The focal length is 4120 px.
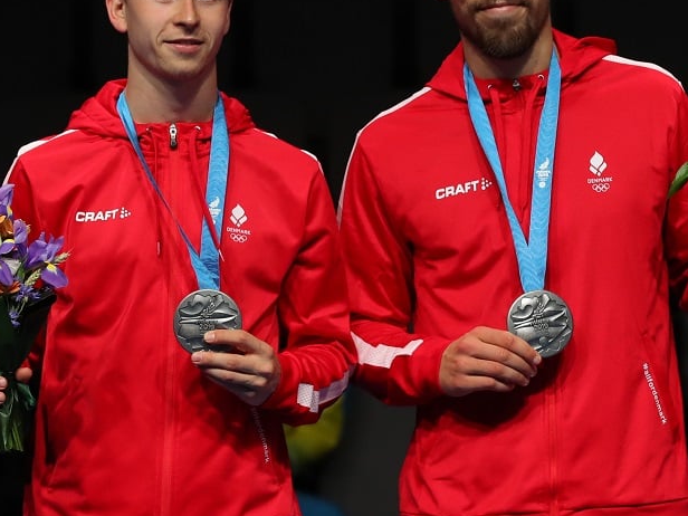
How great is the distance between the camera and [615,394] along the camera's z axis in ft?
22.2

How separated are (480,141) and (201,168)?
18.9 inches

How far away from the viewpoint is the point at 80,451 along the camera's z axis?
22.1 ft

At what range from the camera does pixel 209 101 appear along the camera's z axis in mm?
7026

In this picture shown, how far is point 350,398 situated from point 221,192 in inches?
206

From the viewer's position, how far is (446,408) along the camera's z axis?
272 inches

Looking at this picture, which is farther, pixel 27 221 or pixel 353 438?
pixel 353 438

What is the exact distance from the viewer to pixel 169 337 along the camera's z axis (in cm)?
672

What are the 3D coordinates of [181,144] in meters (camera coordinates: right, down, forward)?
(-0.28, -0.19, 6.98)

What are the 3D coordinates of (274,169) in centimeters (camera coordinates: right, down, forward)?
(-12, -15, 702)

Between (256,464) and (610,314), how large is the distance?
636mm

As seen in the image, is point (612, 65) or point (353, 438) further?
point (353, 438)

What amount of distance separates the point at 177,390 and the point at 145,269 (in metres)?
0.22

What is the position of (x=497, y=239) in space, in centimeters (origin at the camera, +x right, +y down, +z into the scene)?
(26, -3, 690)

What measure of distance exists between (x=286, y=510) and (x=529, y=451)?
1.35ft

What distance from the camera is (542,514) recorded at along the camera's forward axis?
263 inches

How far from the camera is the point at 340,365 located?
690 cm

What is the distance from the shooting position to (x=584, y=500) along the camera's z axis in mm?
6677

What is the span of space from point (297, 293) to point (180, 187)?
0.28 meters

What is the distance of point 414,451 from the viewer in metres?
7.01

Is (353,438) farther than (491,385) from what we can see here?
Yes
